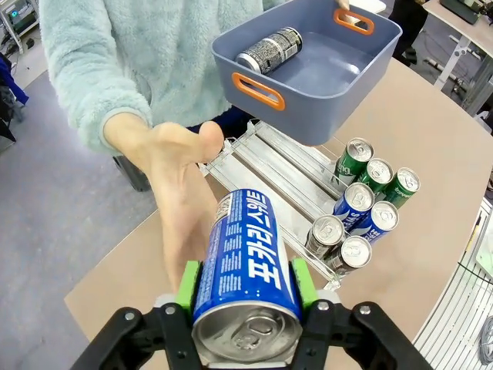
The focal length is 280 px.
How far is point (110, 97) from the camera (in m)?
0.30
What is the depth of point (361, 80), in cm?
32.2
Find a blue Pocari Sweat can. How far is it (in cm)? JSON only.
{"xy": [247, 312], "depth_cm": 10.1}
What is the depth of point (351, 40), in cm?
46.3
